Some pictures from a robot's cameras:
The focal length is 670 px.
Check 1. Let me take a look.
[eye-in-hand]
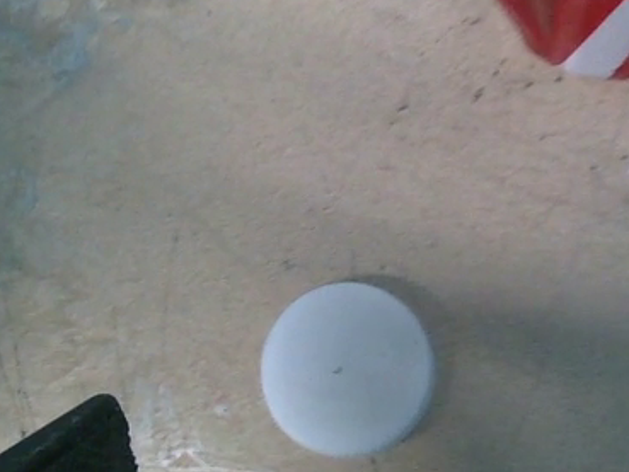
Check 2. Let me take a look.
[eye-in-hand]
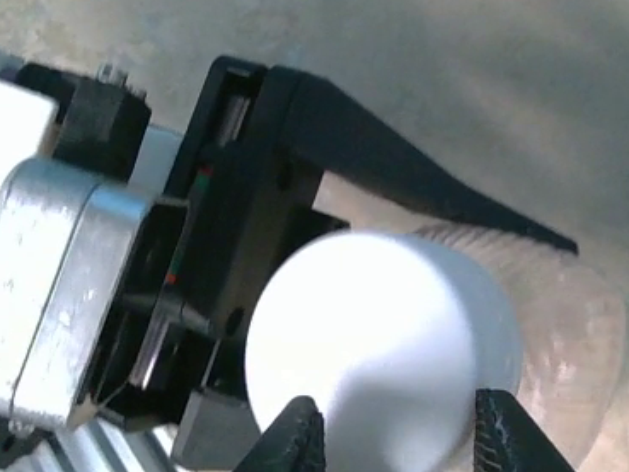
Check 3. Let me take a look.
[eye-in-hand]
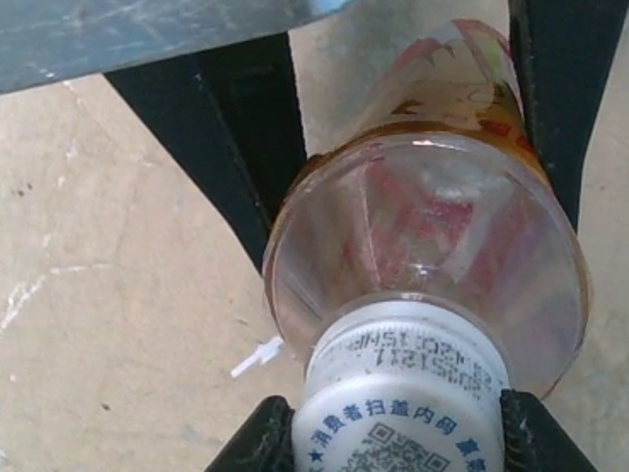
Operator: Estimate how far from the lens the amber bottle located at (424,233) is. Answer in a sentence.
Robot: The camera is separated from the amber bottle located at (424,233) by 11.0 cm.
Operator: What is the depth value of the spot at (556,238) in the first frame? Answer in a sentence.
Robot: The picture puts the spot at (556,238) in the first frame at a depth of 16.3 cm.
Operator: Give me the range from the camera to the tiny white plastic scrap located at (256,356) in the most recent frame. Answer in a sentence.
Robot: The distance between the lens and the tiny white plastic scrap located at (256,356) in the most recent frame is 29.6 cm.
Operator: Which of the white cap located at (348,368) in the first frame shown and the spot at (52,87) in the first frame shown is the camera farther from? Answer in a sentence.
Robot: Given the white cap located at (348,368) in the first frame shown and the spot at (52,87) in the first frame shown, the farther one from the lens is the spot at (52,87) in the first frame shown.
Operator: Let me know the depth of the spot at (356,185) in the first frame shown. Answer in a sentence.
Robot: The spot at (356,185) in the first frame shown appears at a camera distance of 17.6 cm.
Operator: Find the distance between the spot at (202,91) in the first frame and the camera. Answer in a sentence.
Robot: From the lens, the spot at (202,91) in the first frame is about 19.2 cm away.
